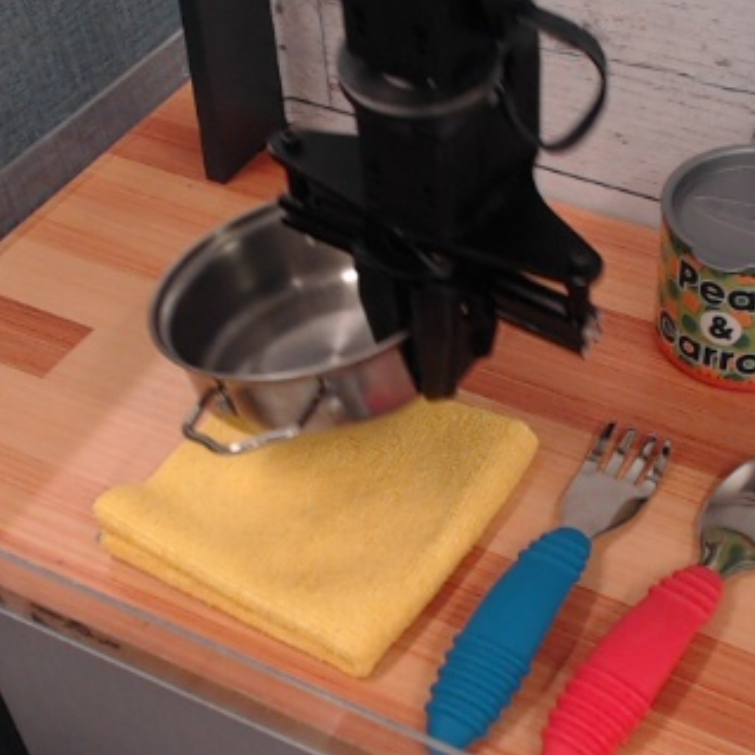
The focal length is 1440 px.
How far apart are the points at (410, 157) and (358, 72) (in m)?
0.025
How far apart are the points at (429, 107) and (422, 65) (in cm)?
1.0
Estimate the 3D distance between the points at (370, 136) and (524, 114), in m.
0.044
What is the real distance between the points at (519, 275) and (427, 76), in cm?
7.1
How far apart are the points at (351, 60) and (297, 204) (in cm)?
7.4
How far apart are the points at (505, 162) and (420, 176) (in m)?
0.031
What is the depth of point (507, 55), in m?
0.355
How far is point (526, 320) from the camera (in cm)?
38.7
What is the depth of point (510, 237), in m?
0.372
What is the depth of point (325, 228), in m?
0.409
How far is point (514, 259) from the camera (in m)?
0.367
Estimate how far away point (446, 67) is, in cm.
33.0
